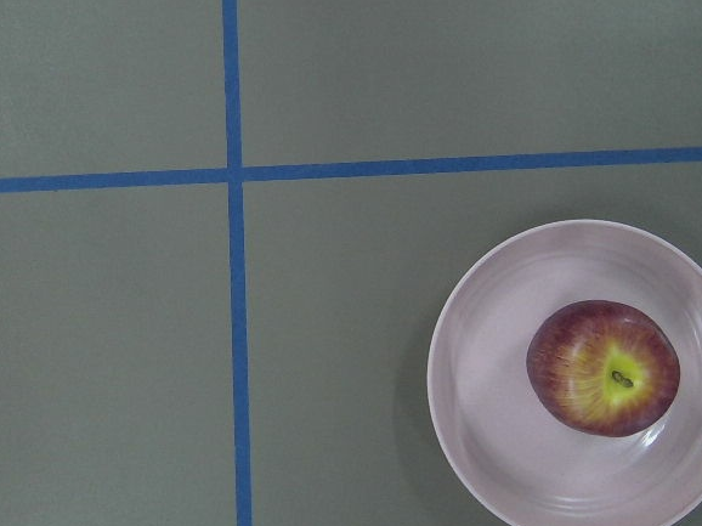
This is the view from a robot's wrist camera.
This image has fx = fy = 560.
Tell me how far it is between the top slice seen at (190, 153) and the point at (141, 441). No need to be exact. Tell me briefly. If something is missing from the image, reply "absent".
absent
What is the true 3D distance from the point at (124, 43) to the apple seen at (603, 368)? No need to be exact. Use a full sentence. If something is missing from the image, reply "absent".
The vector from the point at (124, 43) to the apple seen at (603, 368) has a length of 38 cm.
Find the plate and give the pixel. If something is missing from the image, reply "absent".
(482, 343)
